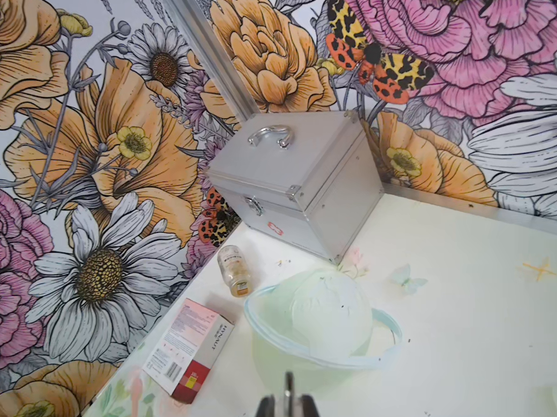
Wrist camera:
Nearer to camera: the point at (x=447, y=220), or the point at (x=479, y=369)?
The point at (x=479, y=369)

Next, the distance between the point at (x=427, y=339) and the point at (x=539, y=396).
11.0 centimeters

In the actual world, the point at (x=447, y=220) is how far from the point at (x=247, y=266)?
34.1 centimeters

Report the depth value at the point at (x=427, y=339).
36.3 centimeters

Tell me: the point at (x=539, y=396) or the point at (x=247, y=266), which is nearer the camera?
The point at (x=539, y=396)

